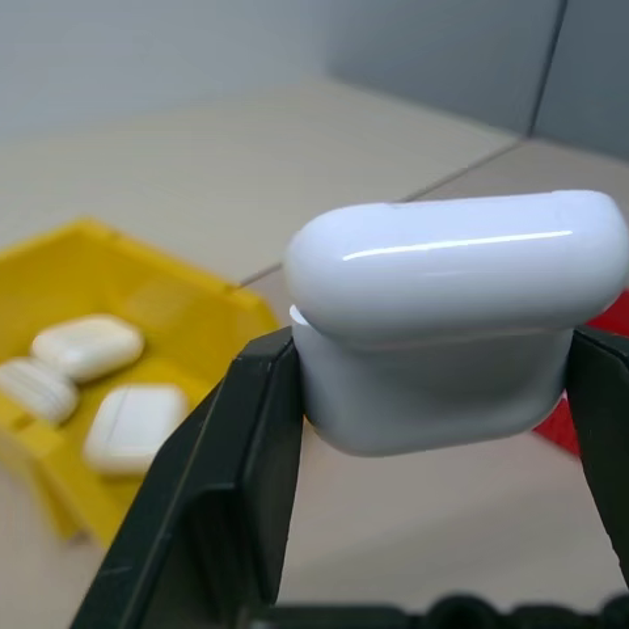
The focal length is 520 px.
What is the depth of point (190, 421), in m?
0.07
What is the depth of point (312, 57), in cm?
87.4
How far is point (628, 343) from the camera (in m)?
0.08
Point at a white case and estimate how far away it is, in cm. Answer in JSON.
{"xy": [455, 321], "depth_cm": 7.2}
